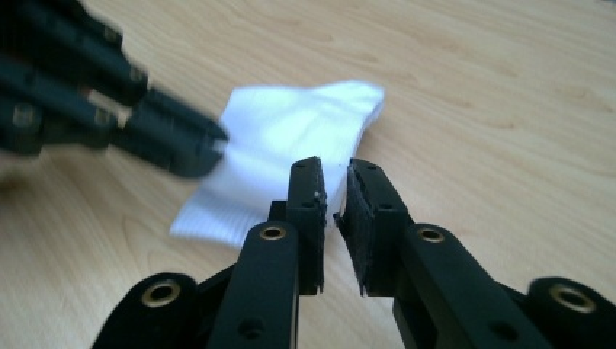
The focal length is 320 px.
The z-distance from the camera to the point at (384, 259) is 76 mm.
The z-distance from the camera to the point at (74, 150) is 217 mm.
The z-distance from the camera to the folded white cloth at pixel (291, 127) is 168 mm.
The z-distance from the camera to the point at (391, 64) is 265 mm.
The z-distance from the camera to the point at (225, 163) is 143 mm.
